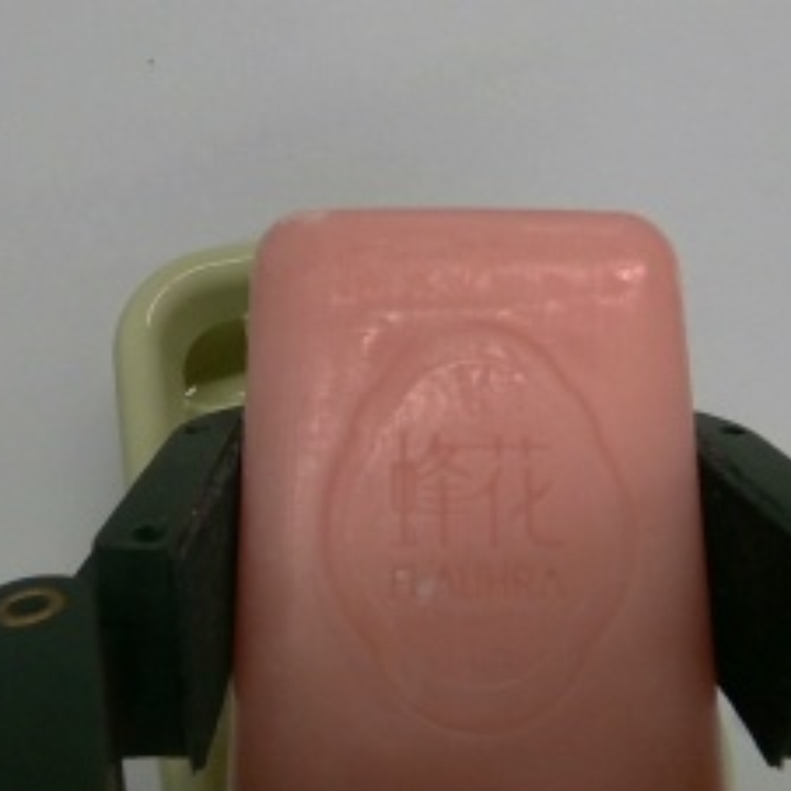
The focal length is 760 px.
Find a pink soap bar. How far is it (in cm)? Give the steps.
Position in the image: (474, 673)
Opposite edges: (243, 525), (698, 525)
Size in pixels = 698 − 243 = 455 px
Actual size ≈ 4.9 cm
Distance from the camera = focal length × actual size / size in pixels = 760 × 4.9 / 455 = 8.2 cm
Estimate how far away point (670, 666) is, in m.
0.077
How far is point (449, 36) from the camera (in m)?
0.208
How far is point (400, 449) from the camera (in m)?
0.079
